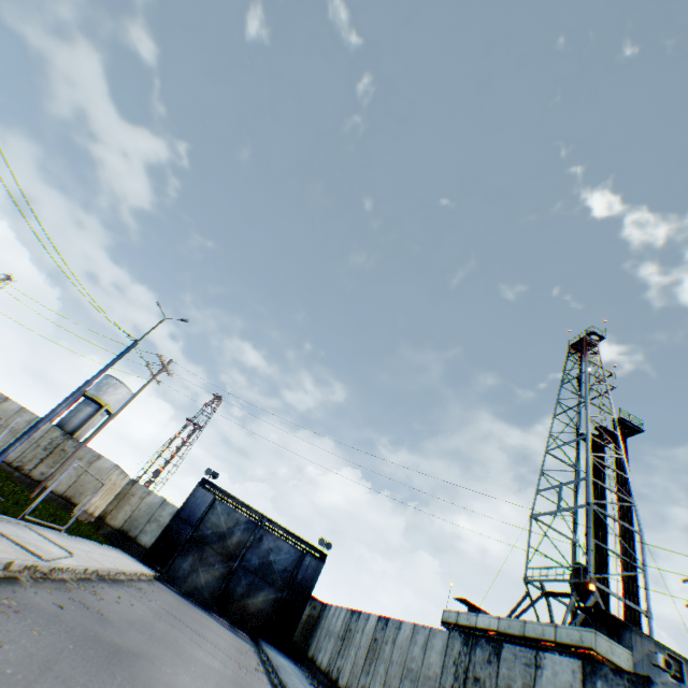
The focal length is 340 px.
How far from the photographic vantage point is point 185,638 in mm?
10812

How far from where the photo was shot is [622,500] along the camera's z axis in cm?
2583

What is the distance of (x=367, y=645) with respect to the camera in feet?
48.4

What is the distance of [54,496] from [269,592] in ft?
48.7

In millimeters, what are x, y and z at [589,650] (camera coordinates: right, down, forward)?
(10689, 13355, 14969)

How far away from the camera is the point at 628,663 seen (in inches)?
590

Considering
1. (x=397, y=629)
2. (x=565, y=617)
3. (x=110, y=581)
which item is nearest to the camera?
(x=110, y=581)

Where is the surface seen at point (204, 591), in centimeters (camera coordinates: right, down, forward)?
(-917, 1632, 2266)

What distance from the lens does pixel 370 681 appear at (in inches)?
512

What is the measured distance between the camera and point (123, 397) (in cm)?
4225

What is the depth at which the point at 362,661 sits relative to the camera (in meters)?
14.3

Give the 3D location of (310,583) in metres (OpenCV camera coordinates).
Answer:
(-2.40, 16.97, 24.41)

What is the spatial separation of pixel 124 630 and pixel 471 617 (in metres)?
23.0

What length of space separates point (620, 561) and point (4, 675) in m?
31.5

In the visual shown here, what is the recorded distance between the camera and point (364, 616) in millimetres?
16500

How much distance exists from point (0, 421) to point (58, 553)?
58.2ft

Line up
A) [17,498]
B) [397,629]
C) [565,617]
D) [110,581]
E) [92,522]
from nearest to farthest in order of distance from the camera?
[110,581] < [397,629] < [17,498] < [565,617] < [92,522]

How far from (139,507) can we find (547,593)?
28.3 m

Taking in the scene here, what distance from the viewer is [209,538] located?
24312 millimetres

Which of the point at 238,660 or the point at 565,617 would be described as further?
the point at 565,617

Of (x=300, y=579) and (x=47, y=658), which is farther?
(x=300, y=579)

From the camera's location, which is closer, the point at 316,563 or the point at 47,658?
the point at 47,658

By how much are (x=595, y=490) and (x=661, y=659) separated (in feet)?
52.1
